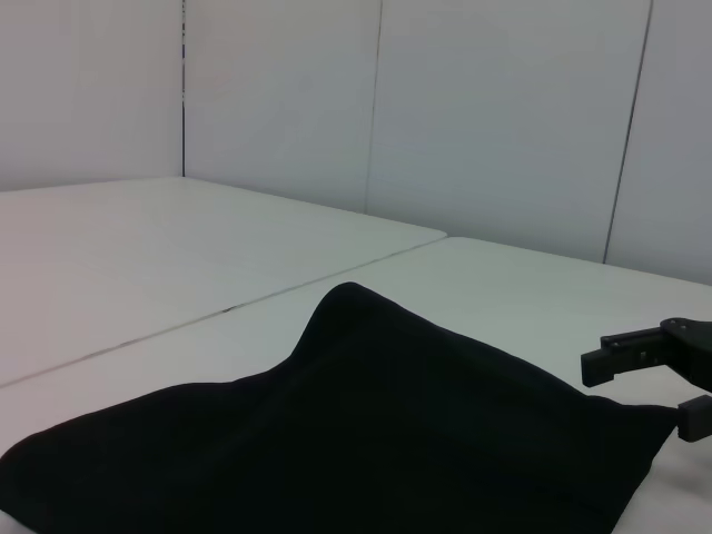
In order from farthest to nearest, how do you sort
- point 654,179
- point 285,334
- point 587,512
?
1. point 654,179
2. point 285,334
3. point 587,512

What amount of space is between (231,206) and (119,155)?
24.5cm

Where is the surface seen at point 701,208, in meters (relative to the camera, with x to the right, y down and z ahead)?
(0.429, -0.076, 0.830)

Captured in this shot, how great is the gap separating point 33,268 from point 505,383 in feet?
1.562

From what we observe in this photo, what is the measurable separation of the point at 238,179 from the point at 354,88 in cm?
27.8

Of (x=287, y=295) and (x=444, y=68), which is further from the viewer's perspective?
(x=444, y=68)

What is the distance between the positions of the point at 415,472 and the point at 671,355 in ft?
0.575

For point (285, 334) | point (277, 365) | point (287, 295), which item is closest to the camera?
point (277, 365)

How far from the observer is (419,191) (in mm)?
1020

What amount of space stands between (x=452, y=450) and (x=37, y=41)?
2.948ft

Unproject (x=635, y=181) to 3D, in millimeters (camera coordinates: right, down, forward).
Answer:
(363, -113, 862)

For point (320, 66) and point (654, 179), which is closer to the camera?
point (654, 179)

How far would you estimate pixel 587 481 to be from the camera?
0.375 metres

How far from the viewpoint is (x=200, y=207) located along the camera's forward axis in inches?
39.85

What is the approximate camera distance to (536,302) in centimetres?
70.1

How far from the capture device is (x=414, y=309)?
64.9cm

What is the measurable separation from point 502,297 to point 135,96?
2.423ft

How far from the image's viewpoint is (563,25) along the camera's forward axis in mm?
871

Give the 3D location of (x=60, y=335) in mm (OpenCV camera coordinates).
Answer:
(-222, 50, 529)

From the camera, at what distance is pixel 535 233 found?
0.942 metres

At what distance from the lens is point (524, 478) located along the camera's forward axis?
374 millimetres

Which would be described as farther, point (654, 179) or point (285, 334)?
point (654, 179)

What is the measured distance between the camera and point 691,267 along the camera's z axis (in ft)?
2.787
